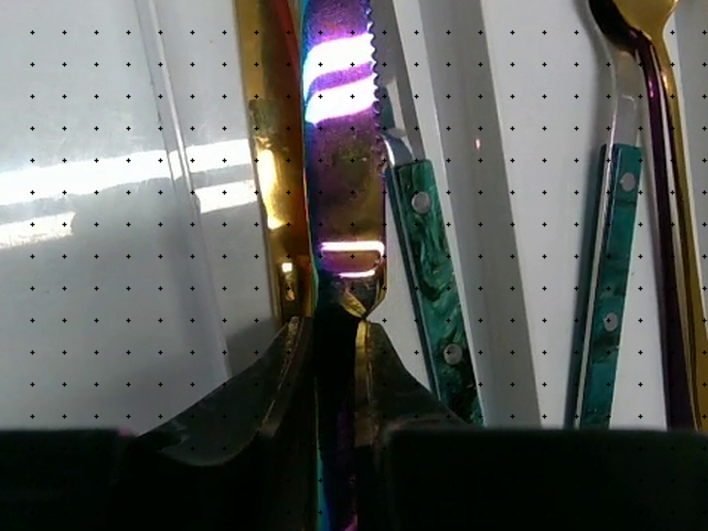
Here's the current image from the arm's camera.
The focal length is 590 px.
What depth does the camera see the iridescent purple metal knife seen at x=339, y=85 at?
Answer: The depth is 0.13 m.
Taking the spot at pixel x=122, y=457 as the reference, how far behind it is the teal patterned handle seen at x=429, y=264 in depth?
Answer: 0.13 m more distance.
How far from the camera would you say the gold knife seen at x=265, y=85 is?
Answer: 0.16 m from the camera.
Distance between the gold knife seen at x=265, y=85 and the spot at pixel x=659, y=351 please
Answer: My estimate is 0.17 m.
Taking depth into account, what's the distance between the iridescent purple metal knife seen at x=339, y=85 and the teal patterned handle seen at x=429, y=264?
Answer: That's roughly 0.06 m.
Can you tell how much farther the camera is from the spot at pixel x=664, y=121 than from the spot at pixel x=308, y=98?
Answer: I'd say 0.06 m.
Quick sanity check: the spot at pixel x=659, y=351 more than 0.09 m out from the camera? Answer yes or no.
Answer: yes
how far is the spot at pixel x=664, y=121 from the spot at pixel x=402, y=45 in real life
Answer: Close to 0.10 m.
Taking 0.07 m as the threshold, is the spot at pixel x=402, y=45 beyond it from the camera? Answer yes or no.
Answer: yes
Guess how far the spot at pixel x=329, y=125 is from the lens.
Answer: The depth is 0.14 m.
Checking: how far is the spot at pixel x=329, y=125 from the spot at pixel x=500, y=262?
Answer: The distance is about 0.08 m.
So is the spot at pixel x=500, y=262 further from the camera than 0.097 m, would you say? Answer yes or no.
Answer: yes
